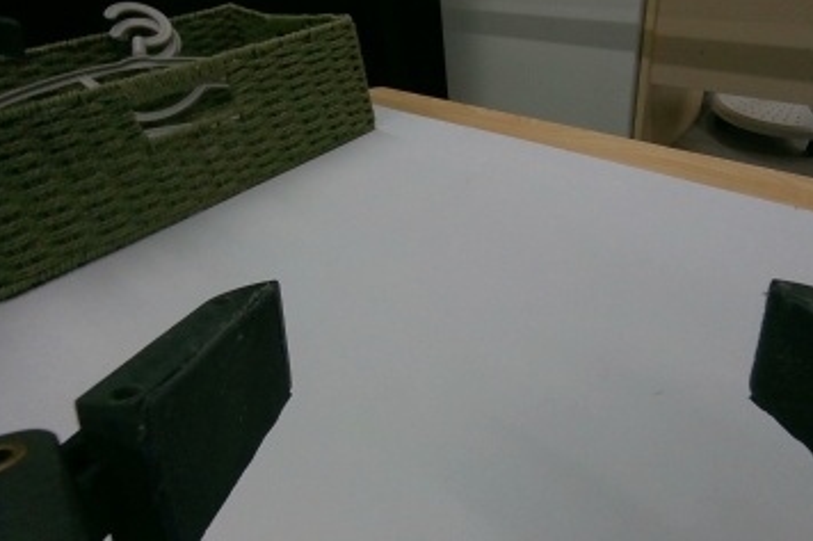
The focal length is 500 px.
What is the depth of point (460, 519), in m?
0.213
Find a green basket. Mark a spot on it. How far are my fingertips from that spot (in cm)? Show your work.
Where the fingertips would meet: pixel (513, 295), depth ≈ 11.2 cm
Green basket: pixel (97, 181), depth ≈ 38.5 cm
Forward = object depth - fingertip depth = 38.5 - 11.2 = 27.3 cm
Right of the fingertips ≈ -30.4 cm
Down from the fingertips ≈ -7.3 cm
Straight-line distance = √(forward² + right² + down²) = √(27.3² + (-30.4)² + (-7.3)²) = 41.5 cm
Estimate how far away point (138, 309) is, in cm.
34.9
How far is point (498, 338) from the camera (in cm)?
29.6
